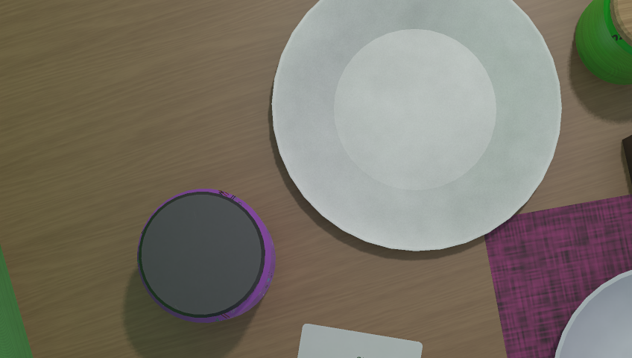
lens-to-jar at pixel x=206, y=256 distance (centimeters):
82.1
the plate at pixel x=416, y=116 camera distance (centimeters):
94.4
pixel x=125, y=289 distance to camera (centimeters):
93.7
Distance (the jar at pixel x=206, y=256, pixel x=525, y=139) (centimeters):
25.5
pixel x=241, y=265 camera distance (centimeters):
82.1
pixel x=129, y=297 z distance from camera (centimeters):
93.7
